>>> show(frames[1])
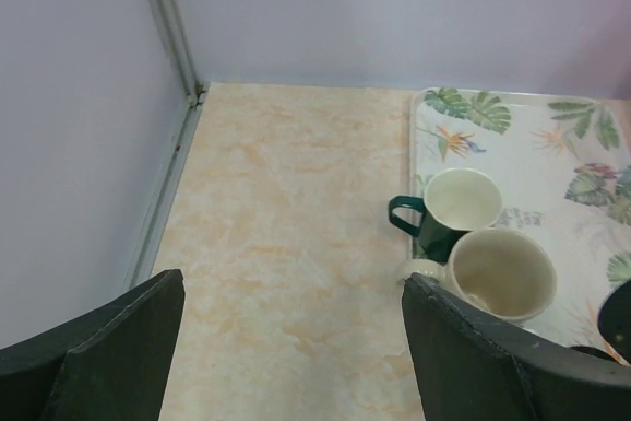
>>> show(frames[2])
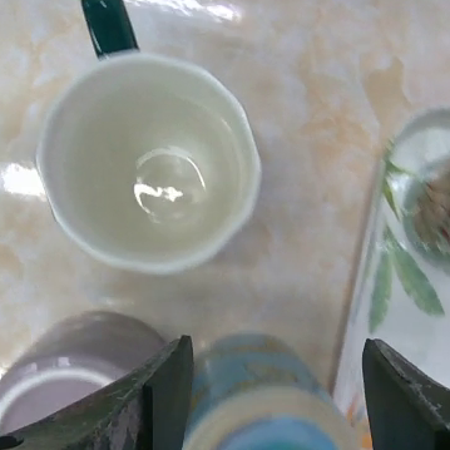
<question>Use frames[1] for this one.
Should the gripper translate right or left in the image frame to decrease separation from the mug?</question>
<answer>right</answer>
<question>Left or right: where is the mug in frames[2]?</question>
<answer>left</answer>
